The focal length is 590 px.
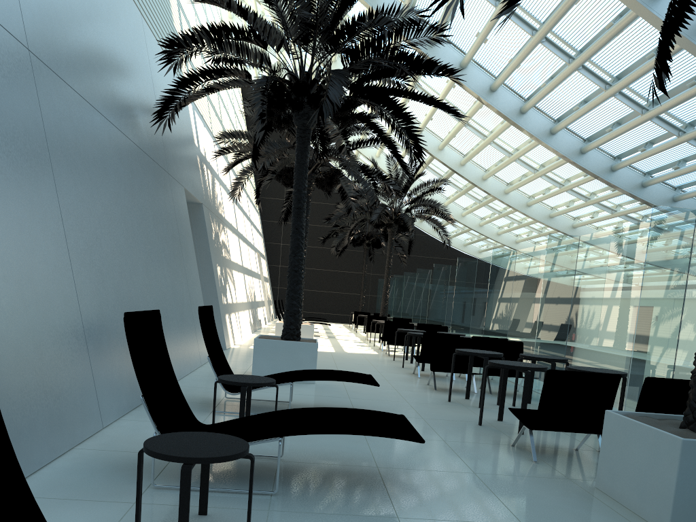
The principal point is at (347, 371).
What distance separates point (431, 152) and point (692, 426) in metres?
18.8

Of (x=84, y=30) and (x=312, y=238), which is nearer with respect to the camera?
(x=84, y=30)

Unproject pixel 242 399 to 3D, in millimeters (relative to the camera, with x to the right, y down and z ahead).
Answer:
(-971, 259, 5479)

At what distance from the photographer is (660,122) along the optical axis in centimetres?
1268

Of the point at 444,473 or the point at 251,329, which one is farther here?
the point at 251,329

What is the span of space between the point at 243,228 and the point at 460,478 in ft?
62.5

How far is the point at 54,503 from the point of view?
11.6 feet

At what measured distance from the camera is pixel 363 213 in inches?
808

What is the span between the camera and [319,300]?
34189 millimetres

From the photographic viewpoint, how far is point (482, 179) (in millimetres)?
21455

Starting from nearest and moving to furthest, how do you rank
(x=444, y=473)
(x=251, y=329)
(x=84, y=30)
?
(x=444, y=473)
(x=84, y=30)
(x=251, y=329)

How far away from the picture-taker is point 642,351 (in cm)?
664

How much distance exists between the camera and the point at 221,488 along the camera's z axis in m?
4.06

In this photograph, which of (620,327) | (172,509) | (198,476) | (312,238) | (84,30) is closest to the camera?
(172,509)

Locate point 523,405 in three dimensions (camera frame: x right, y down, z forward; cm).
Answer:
(198, 39, 669)

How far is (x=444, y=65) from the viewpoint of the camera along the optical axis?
29.6 feet

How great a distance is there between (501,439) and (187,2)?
15.0m

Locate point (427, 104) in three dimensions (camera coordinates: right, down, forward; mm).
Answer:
(1276, -4265, 9467)

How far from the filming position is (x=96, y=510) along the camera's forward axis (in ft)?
11.4

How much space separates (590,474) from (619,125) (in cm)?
1194

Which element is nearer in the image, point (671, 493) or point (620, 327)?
point (671, 493)

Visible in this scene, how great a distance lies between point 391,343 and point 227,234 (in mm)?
5773

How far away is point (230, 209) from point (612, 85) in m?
11.1
